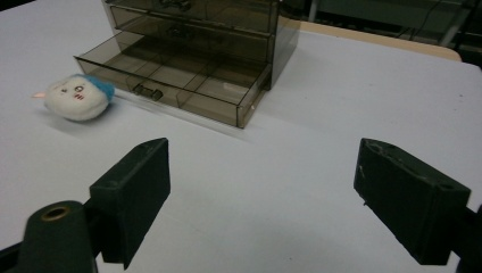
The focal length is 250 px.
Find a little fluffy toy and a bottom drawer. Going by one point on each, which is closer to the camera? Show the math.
Little fluffy toy: at (77, 97), depth ≈ 24.3 cm
Bottom drawer: at (209, 83), depth ≈ 30.7 cm
Depths: 24.3 < 30.7
Answer: little fluffy toy
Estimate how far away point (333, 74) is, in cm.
33.1
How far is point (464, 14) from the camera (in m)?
1.318
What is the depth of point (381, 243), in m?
0.177
